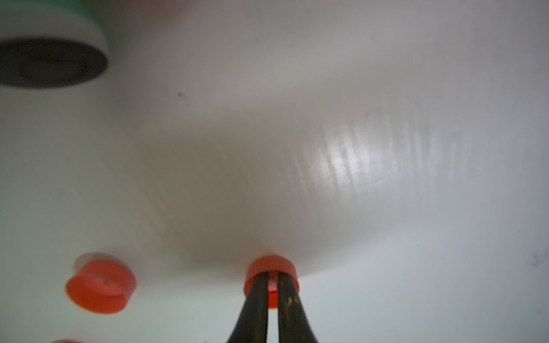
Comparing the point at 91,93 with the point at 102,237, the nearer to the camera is the point at 91,93.
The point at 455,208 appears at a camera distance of 8.2cm.
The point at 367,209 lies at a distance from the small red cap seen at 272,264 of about 4.9cm.
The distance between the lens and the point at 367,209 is 8.2cm.
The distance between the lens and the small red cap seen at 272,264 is 9.0cm.
